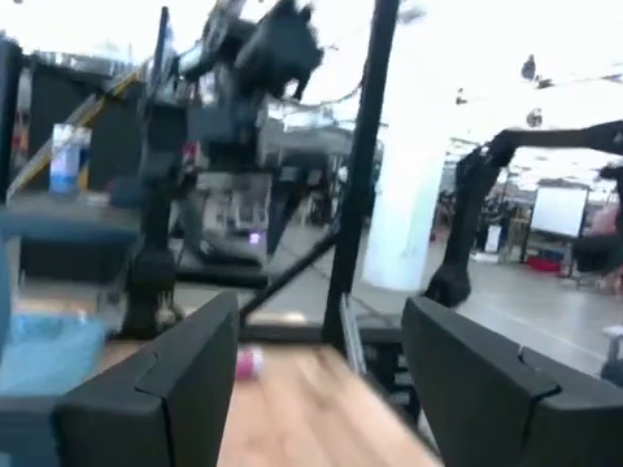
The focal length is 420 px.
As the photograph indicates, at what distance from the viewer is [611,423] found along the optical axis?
0.049 metres

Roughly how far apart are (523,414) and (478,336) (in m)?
0.019

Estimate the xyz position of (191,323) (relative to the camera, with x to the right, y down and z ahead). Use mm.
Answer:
(-24, 18, 83)

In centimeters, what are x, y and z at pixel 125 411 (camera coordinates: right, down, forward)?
(-2.1, 2.0, 4.5)

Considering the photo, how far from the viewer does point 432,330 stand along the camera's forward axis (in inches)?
3.53

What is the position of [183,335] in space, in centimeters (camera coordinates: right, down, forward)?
(-2.4, 1.9, 7.7)

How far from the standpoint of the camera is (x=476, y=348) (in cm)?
7.6

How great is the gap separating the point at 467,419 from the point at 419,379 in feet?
0.060

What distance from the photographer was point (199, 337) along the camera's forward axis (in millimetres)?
77

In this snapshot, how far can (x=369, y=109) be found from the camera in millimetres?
690

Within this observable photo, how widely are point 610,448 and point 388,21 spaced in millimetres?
696

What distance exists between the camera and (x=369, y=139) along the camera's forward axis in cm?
71.2

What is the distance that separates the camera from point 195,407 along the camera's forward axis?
6.9 cm

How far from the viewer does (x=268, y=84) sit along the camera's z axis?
37.8 centimetres

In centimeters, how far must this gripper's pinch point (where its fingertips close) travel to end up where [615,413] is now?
6.8

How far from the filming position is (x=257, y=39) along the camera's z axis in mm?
361
